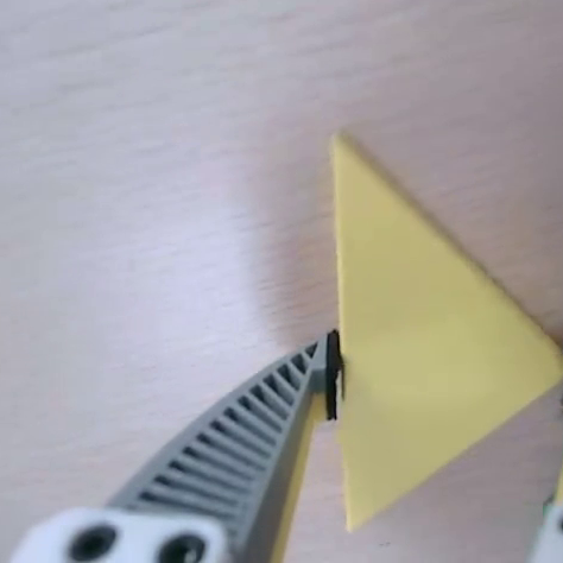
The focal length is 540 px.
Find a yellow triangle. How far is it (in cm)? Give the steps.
Location: (444, 355)
Edges: (341, 333), (539, 328)
Apparent size = √((539 - 341)² + (333 - 328)²) = 198 px
Actual size ≈ 4.3 cm
Depth = focal length × actual size / apparent size = 540 × 4.3 / 198 = 11.7 cm
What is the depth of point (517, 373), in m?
0.122
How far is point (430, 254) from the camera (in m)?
0.111
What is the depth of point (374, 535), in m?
0.148
